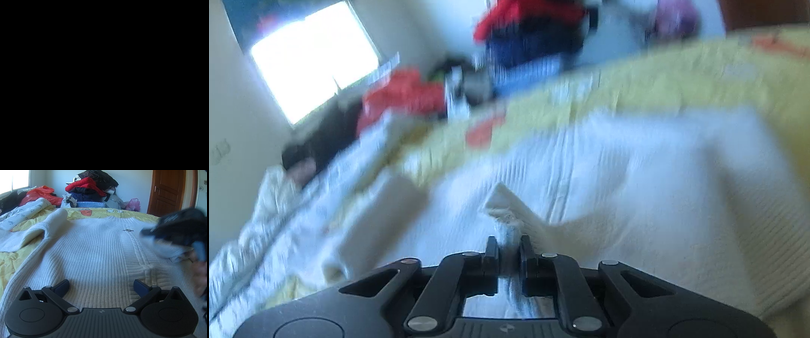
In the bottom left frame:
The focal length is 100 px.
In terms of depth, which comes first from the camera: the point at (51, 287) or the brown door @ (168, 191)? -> the point at (51, 287)
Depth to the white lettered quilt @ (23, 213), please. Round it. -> 13 inches
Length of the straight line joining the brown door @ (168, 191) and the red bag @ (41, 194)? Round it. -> 94 inches
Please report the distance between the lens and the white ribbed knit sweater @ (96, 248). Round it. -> 8 inches
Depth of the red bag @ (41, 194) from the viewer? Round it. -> 24 inches
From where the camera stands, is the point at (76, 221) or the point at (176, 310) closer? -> the point at (176, 310)
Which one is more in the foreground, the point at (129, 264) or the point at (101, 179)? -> the point at (129, 264)
